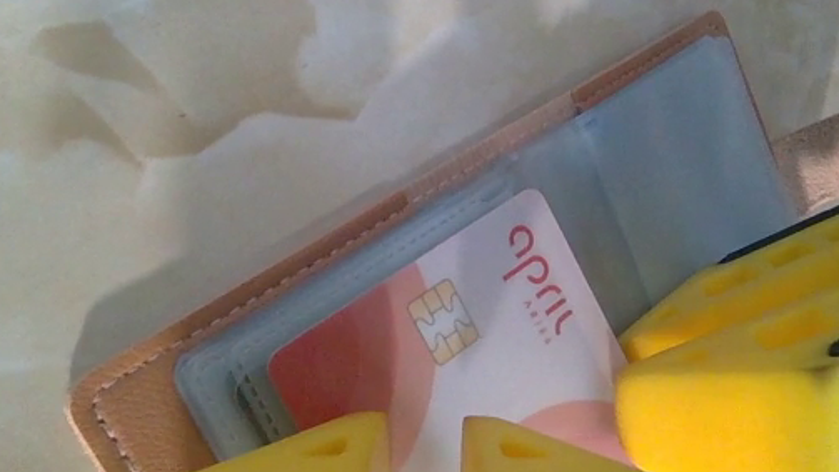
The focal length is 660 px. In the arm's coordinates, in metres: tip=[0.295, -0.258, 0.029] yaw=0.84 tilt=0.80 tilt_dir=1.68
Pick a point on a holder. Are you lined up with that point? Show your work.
Holder: pixel (663, 152)
Where the gripper would land if it went straight down: (402, 440)
Offset right in the image ~ 0.069 m
Offset up in the image ~ 0.052 m
Image right, in the arm's axes = (cos(yaw), sin(yaw)) = (cos(0.84), sin(0.84)) = (0.667, 0.745)
Image up, in the arm's axes = (-sin(yaw), cos(yaw)) = (-0.745, 0.667)
Move = offset right * image right + offset up * image up = 0.069 * (0.667, 0.745) + 0.052 * (-0.745, 0.667) = (0.007, 0.086) m
Goal = tip + move = (0.295, -0.258) + (0.007, 0.086) = (0.302, -0.172) m
Length of the move = sqrt(0.007**2 + 0.086**2) = 0.086 m
Lined up (within 0.02 m)? 0.086 >= 0.02, so no
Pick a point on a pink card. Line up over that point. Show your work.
Pink card: pixel (496, 306)
Where the gripper would land if it went straight down: (402, 440)
Offset right in the image ~ 0.017 m
Offset up in the image ~ 0.020 m
Image right, in the arm's axes = (cos(yaw), sin(yaw)) = (cos(0.84), sin(0.84)) = (0.667, 0.745)
Image up, in the arm's axes = (-sin(yaw), cos(yaw)) = (-0.745, 0.667)
Move = offset right * image right + offset up * image up = 0.017 * (0.667, 0.745) + 0.020 * (-0.745, 0.667) = (-0.004, 0.026) m
Goal = tip + move = (0.295, -0.258) + (-0.004, 0.026) = (0.291, -0.232) m
Length of the move = sqrt((-0.004)**2 + 0.026**2) = 0.026 m
Lined up before the move (within 0.02 m)? 0.026 >= 0.02, so no
